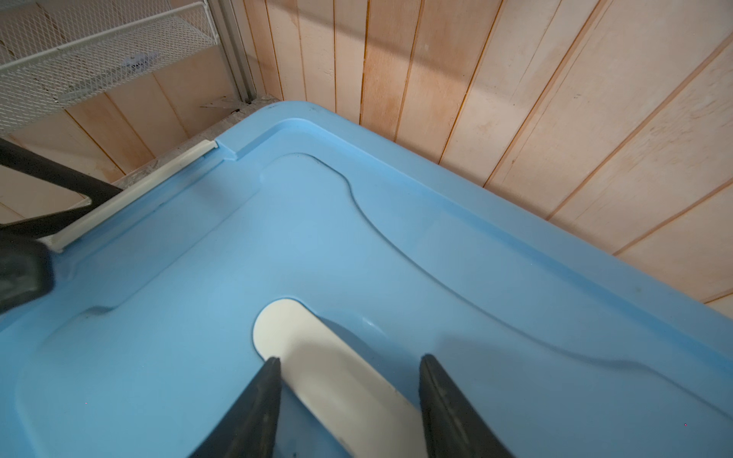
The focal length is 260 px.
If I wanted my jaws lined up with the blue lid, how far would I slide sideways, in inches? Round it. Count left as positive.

-4

